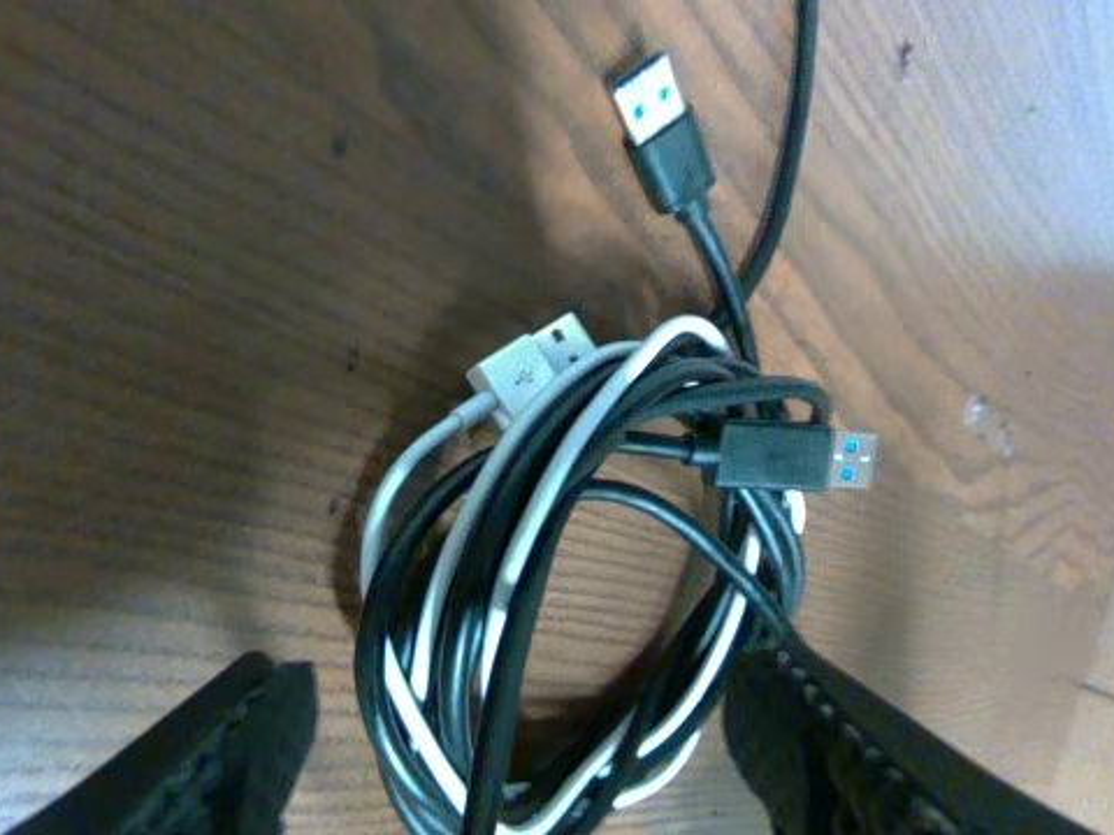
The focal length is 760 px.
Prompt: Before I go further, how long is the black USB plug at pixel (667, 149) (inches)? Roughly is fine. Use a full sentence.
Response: The longest visible dimension of the black USB plug at pixel (667, 149) is 1 inch.

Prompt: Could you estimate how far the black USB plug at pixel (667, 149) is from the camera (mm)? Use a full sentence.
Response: From the viewpoint of this photo, the black USB plug at pixel (667, 149) is 152 millimetres away.

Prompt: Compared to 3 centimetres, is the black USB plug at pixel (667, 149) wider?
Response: no

